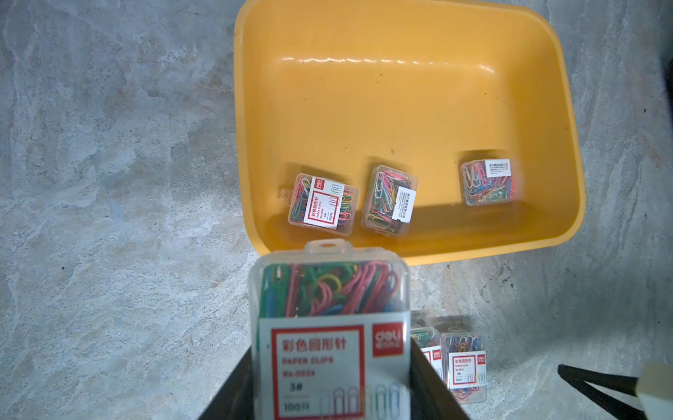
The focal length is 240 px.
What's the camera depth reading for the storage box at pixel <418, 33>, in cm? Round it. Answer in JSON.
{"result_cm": 27}

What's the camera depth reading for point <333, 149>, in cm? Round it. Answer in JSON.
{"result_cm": 28}

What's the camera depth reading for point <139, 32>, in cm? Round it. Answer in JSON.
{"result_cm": 26}

